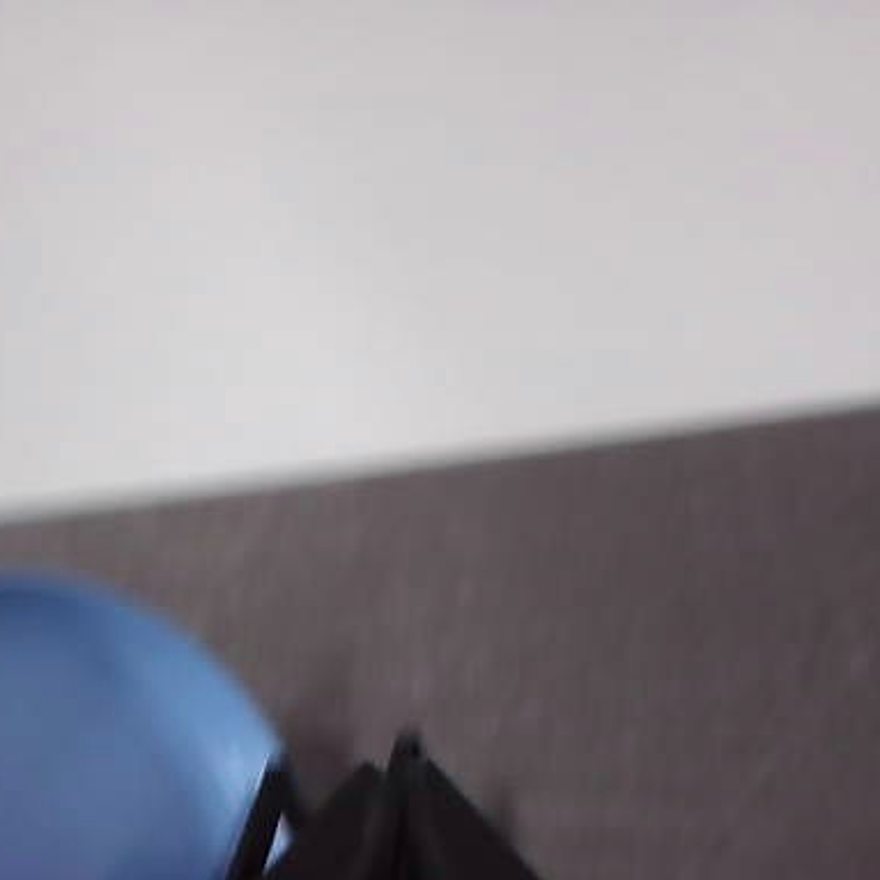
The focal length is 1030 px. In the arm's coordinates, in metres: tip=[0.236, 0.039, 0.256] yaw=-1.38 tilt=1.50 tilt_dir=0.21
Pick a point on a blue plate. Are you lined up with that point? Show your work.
Blue plate: pixel (31, 814)
Spot straight below the gripper: below the picture
Error right in the picture ~ -0.156 m
Error up in the picture ~ 0.182 m
Picture right, in the arm's axes = (cos(yaw), sin(yaw)) = (cos(-1.38), sin(-1.38)) = (0.190, -0.982)
Picture up, in the arm's axes = (-sin(yaw), cos(yaw)) = (0.982, 0.190)
Move = error right * picture right + error up * picture up = -0.156 * (0.190, -0.982) + 0.182 * (0.982, 0.190) = (0.149, 0.188) m
New position = tip + move = (0.236, 0.039) + (0.149, 0.188) = (0.385, 0.227) m
Distance to move = sqrt(0.149**2 + 0.188**2) = 0.240 m
Lined up (within 0.02 m)? 0.240 >= 0.02, so no
